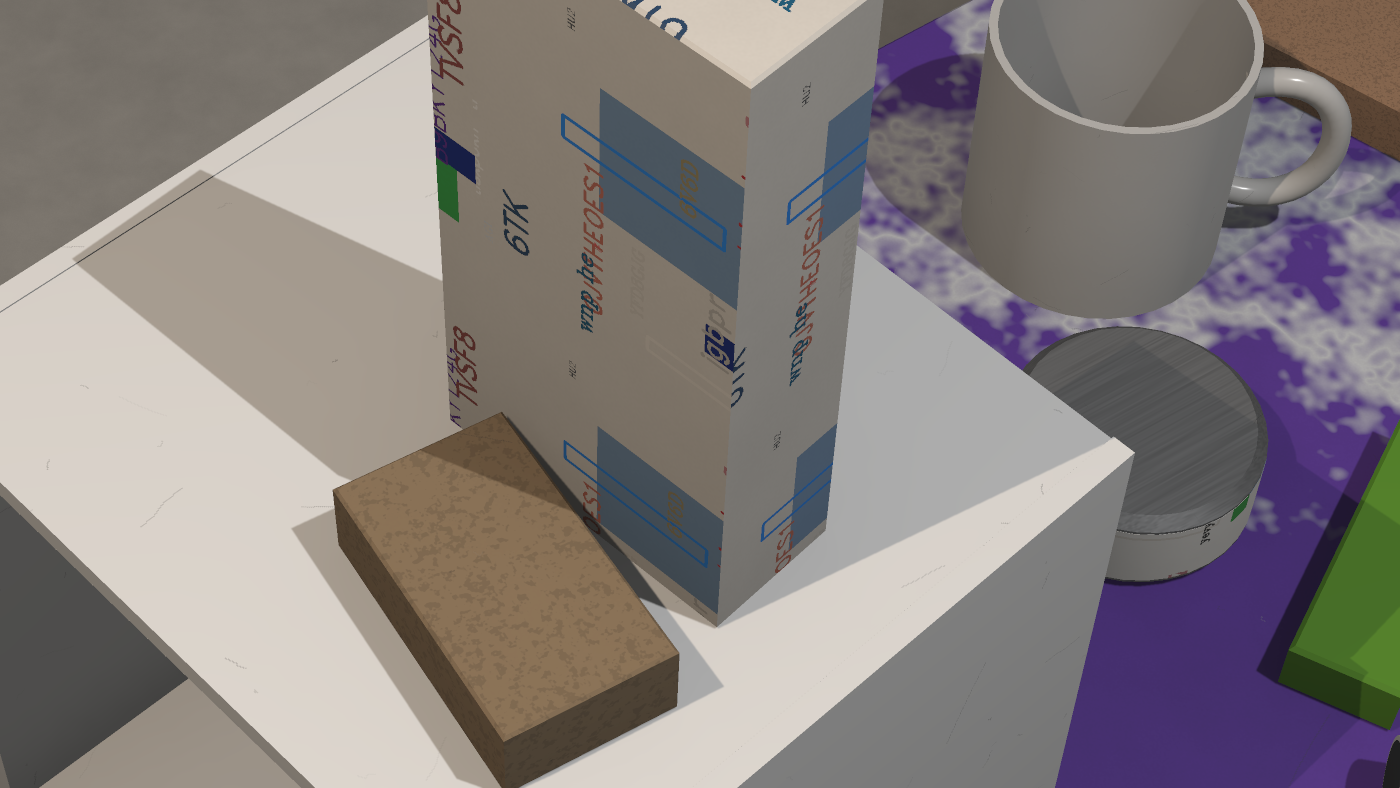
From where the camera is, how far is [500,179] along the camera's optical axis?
644 millimetres

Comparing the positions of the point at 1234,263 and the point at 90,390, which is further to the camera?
the point at 1234,263

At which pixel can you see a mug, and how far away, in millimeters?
(1115, 186), 982 millimeters

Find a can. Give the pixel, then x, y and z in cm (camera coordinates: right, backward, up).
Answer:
(1172,439), at (15.2, -95.8, -1.5)

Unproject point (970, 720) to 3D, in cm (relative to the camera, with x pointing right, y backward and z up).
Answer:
(6.9, -76.3, -8.4)

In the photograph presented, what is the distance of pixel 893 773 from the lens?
0.743 metres

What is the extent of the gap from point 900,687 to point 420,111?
210 mm

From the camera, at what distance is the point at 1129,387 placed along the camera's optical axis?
97.1 cm

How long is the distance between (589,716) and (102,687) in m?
0.275

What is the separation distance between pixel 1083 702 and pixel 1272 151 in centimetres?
25.5

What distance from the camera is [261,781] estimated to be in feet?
2.957

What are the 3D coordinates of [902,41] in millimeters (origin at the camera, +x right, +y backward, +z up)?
(76, -1117, 132)

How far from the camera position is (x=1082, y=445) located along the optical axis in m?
0.734

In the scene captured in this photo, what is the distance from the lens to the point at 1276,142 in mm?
1091

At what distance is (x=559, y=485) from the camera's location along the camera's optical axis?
71.1 centimetres

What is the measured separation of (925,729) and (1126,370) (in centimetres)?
26.5

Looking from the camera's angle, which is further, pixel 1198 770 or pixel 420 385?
pixel 1198 770

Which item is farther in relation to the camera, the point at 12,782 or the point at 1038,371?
the point at 1038,371

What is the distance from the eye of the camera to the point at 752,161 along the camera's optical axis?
574 millimetres
